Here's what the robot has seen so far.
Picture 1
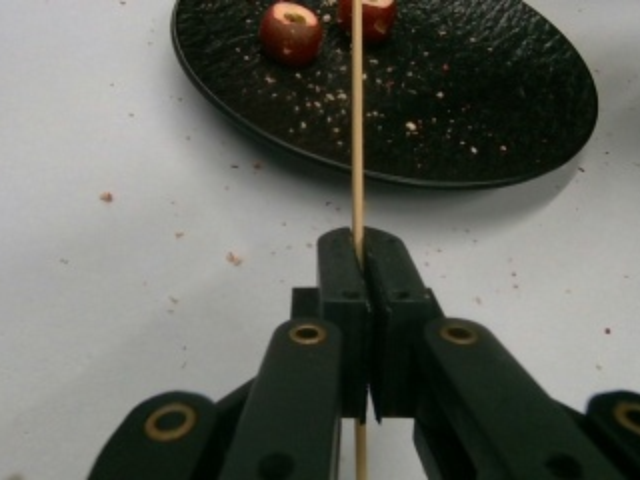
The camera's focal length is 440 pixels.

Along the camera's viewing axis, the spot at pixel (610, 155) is 222 mm out.
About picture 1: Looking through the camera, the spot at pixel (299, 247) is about 159 mm away.
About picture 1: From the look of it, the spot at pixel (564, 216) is 190 mm from the camera.
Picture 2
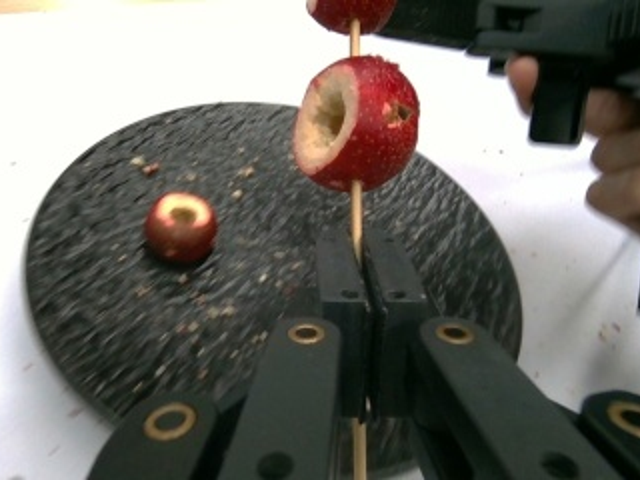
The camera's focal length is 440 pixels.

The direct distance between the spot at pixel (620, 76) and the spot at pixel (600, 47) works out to 16 mm.
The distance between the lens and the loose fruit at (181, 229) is 173 mm.
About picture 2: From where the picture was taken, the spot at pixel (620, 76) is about 149 mm away.
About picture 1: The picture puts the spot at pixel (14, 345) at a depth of 124 mm.
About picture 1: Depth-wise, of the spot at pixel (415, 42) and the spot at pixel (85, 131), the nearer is the spot at pixel (85, 131).
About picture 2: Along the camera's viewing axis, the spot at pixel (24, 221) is 192 mm out.
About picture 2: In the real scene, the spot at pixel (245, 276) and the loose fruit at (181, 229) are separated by 34 mm, point to point.
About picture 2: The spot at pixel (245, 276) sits 186 mm from the camera.
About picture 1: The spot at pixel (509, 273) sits 167 mm from the camera.
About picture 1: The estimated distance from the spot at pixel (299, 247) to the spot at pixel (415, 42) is 152 mm.
